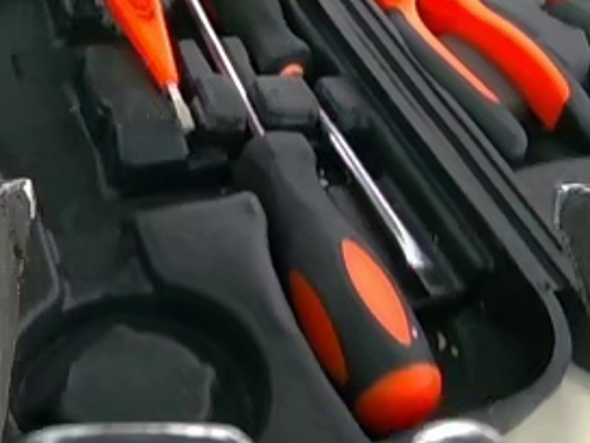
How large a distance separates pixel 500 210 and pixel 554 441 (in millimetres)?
64

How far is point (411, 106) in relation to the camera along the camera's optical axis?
10.45 inches

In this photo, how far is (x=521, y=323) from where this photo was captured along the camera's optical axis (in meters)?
0.224

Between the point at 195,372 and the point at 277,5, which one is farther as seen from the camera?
the point at 277,5

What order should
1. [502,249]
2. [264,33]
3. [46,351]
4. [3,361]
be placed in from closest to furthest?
1. [3,361]
2. [46,351]
3. [502,249]
4. [264,33]

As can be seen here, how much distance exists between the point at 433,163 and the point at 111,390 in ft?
0.383

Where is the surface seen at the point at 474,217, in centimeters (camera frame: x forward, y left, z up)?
(24.1, -5.0, 0.2)

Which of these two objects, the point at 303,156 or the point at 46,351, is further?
the point at 303,156

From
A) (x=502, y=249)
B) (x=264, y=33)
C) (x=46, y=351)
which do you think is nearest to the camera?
(x=46, y=351)

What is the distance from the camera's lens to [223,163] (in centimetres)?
24.8

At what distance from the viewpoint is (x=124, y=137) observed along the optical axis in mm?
241

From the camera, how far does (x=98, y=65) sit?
25.8 centimetres

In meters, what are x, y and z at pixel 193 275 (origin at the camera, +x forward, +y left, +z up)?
(0.209, 0.025, -0.013)

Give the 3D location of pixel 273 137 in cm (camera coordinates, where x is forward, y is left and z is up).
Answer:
(24.7, 0.6, 2.5)

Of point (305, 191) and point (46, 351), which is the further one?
point (305, 191)

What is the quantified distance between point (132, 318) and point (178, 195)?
0.049 meters

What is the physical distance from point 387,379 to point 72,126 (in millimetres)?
121

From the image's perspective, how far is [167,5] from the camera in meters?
0.290

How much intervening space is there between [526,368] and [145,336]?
0.306ft

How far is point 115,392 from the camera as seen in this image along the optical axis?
0.621 feet

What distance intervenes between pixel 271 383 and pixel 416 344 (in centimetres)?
3.6

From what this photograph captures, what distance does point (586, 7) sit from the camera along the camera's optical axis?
336 millimetres

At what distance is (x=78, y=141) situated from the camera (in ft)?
0.812
